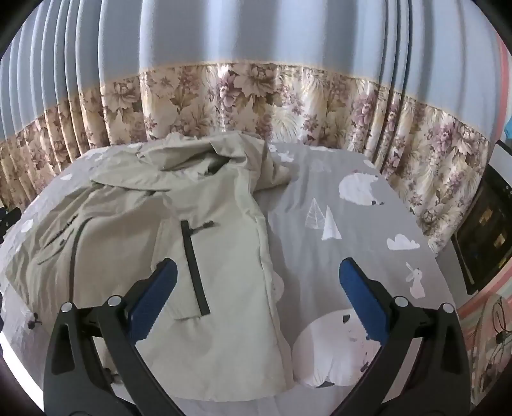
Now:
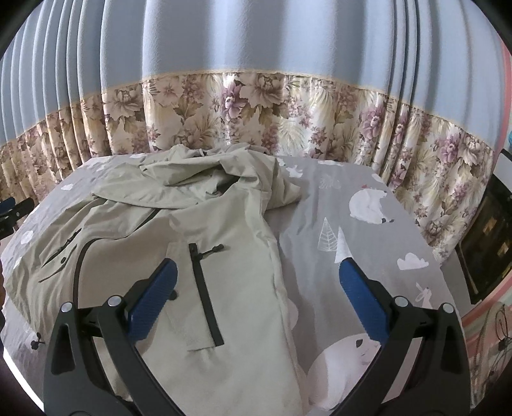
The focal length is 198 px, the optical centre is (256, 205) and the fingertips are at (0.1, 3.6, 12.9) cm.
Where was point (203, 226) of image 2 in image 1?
[194, 204]
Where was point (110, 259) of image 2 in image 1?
[106, 235]
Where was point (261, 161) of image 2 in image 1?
[251, 143]
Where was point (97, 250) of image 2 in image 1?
[94, 224]
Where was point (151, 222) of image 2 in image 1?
[145, 200]
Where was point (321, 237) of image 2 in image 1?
[309, 216]
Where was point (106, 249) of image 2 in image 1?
[103, 224]
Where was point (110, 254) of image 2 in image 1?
[107, 229]
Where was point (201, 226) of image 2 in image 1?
[192, 204]
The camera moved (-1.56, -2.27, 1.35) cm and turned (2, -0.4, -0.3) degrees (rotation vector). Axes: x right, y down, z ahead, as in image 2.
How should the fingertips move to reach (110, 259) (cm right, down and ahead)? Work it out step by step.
In image 1: (106, 235)
Lens distortion: too large to triangulate
Depth ≈ 19.5 cm
Right of the camera ≈ -18.5 cm
Down from the camera ≈ 6.9 cm
From the fingertips = (right, down, depth) - fingertips = (-18.5, 6.9, 19.5) - (0.1, 3.6, 12.9) = (-18.6, 3.3, 6.6) cm
Between the fingers? no
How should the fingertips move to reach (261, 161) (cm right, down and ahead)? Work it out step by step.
In image 1: (251, 143)
Lens distortion: too large to triangulate
Depth ≈ 34.2 cm
Right of the camera ≈ 1.0 cm
Down from the camera ≈ -7.7 cm
From the fingertips = (right, down, depth) - fingertips = (1.0, -7.7, 34.2) - (0.1, 3.6, 12.9) = (0.9, -11.3, 21.3) cm
Between the fingers? no
